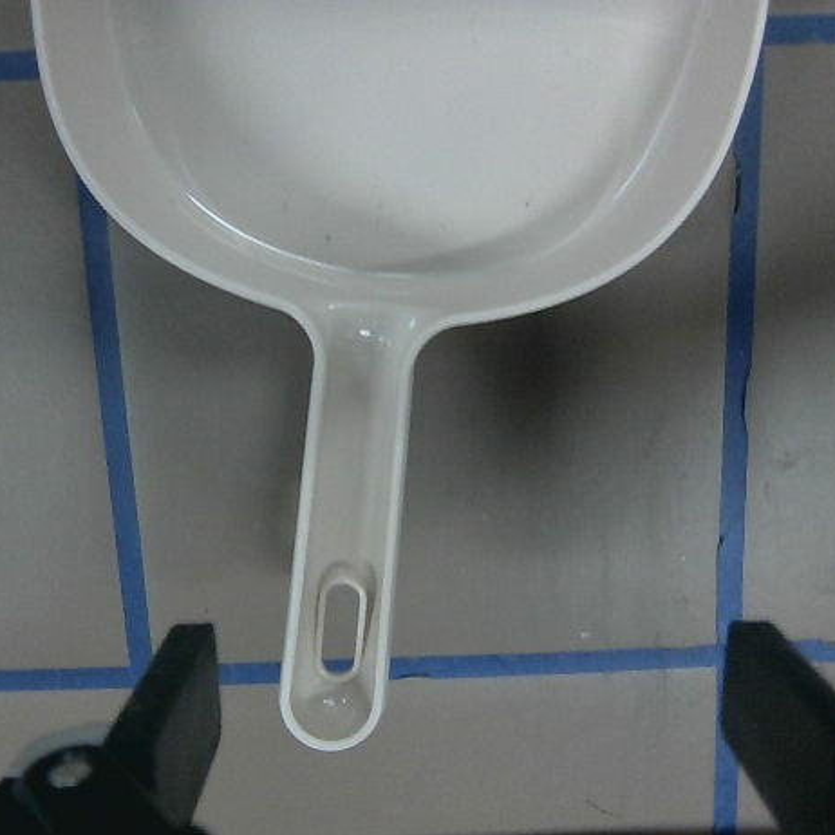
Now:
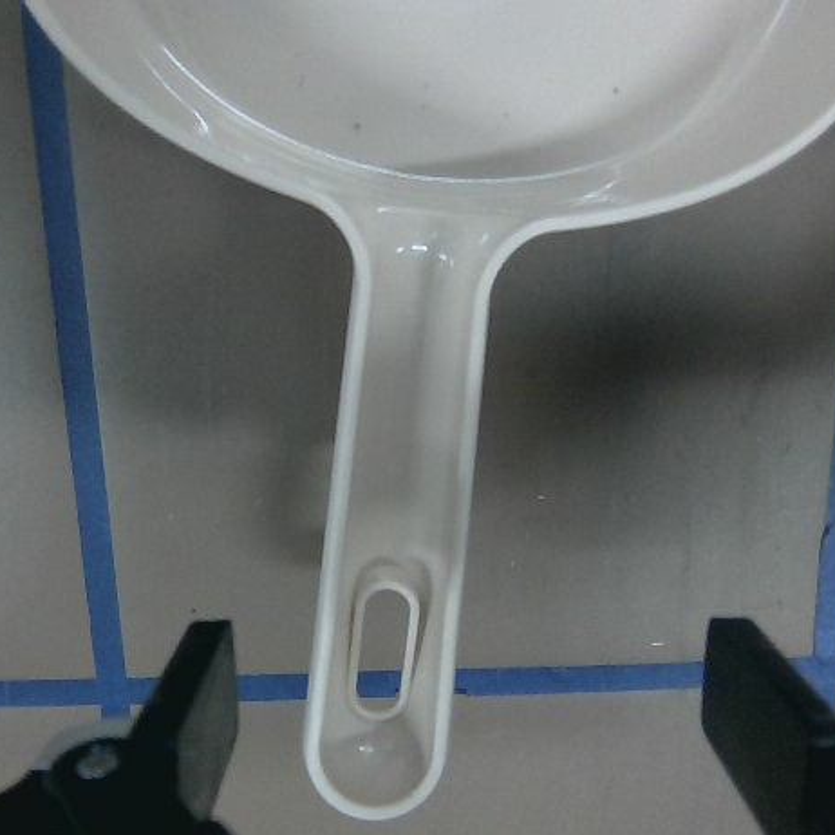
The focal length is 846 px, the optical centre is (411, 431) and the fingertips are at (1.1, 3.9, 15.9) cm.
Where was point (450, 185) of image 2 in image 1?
[400, 278]
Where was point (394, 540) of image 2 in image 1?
[348, 547]
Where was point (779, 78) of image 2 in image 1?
[645, 196]
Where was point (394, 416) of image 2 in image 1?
[346, 458]
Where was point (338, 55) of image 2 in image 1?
[312, 186]
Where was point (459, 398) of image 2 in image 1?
[392, 445]
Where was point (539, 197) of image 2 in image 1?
[459, 291]
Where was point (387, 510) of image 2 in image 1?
[342, 526]
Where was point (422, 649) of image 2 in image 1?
[370, 628]
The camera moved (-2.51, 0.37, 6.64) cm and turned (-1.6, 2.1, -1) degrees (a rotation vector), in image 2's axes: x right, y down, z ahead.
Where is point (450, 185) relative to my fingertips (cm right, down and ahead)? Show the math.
In image 1: (400, 278)
Lens distortion: small
Without the rotation = (400, 278) rotated by (1.6, -2.1, 1) degrees = (372, 253)
Parallax in x = 372 - 450 = -78 px
Pixels from centre = 372 - 411 = -39 px
Depth = (focal length · move right - pixels from centre · move ahead) / parallax = (846 · (-2.51) - (-39) · 6.64) / (-78) = (-2123.46 - (-258.96)) / (-78) = -1864.5 / (-78) = 23.9 cm
Right of the camera = (x - centre x) · depth / focal length = (450 - 411) · 23.9 / 846 = 1.1 cm
Down from the camera = (y - centre y) · depth / focal length = (185 - 431) · 23.9 / 846 = -6.9 cm
From the fingertips = (right, down, depth) - fingertips = (1.1, -6.9, 23.9) - (1.1, 3.9, 15.9) = (0.0, -10.8, 8.0) cm
If I closed now, would that point be between the fingertips? no
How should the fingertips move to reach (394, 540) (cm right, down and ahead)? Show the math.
In image 1: (348, 547)
Lens distortion: small
Without the rotation = (348, 547) rotated by (1.6, -2.1, 1) degrees = (315, 522)
Parallax in x = 315 - 394 = -79 px
Pixels from centre = 315 - 411 = -96 px
Depth = (focal length · move right - pixels from centre · move ahead) / parallax = (846 · (-2.51) - (-96) · 6.64) / (-79) = (-2123.46 - (-637.44)) / (-79) = -1486.02 / (-79) = 18.8 cm
Right of the camera = (x - centre x) · depth / focal length = (394 - 411) · 18.8 / 846 = -0.4 cm
Down from the camera = (y - centre y) · depth / focal length = (540 - 431) · 18.8 / 846 = 2.4 cm
From the fingertips = (right, down, depth) - fingertips = (-0.4, 2.4, 18.8) - (1.1, 3.9, 15.9) = (-1.5, -1.5, 2.9) cm
If I closed now, would that point be between the fingertips? no
